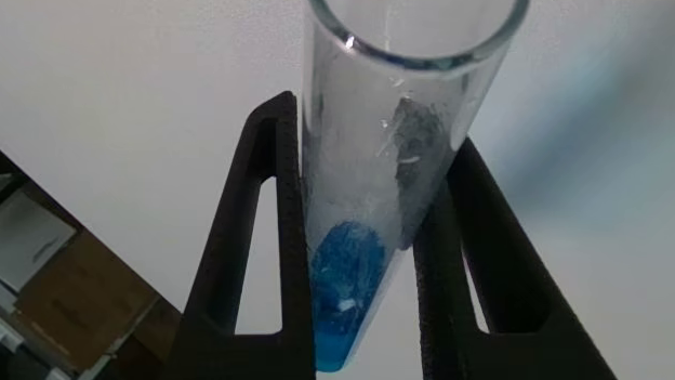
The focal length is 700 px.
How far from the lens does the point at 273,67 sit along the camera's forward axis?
235 millimetres

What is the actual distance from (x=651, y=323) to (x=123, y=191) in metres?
0.27

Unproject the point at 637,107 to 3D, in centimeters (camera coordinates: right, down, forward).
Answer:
(7.2, -2.0, 17.2)

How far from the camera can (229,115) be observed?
268 mm

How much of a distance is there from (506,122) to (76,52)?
0.20m

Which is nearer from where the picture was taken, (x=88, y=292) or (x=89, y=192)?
(x=89, y=192)

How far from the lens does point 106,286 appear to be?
2433mm

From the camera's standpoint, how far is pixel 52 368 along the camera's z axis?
266.0cm

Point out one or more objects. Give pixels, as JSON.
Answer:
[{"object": "blue test tube", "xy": [382, 116]}]

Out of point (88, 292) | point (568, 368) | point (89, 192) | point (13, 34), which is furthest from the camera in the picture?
point (88, 292)

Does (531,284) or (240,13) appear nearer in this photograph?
(531,284)

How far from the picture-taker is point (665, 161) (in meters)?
0.18

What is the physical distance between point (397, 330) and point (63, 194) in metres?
0.24

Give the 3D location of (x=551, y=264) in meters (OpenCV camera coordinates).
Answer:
(0.068, 0.024, 0.230)

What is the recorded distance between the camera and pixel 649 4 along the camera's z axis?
0.15 metres

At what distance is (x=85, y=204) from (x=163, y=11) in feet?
0.70

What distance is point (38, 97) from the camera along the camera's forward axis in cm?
35.2

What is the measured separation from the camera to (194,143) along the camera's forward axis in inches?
11.77
